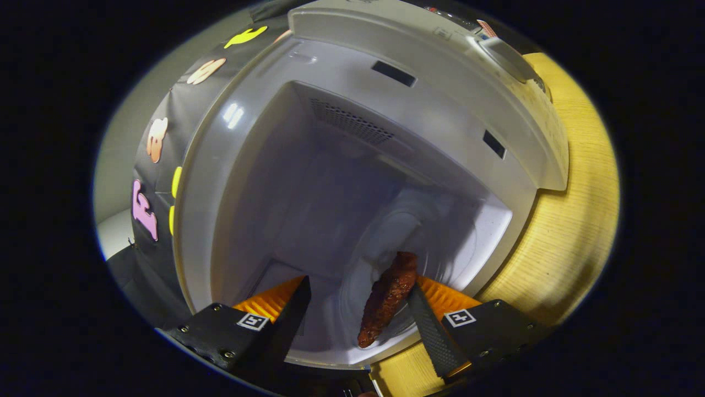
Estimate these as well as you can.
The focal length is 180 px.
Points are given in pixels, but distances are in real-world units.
The Euclidean distance from the spot at 474,271 to the spot at 500,250 measures 2.6 cm.
The distance between the lens and the spot at 503,238 is 9.1 cm.
Along the camera's viewing axis, the spot at 496,259 is 9.6 cm out.
In camera coordinates, the spot at 506,225 has a depth of 8.9 cm.
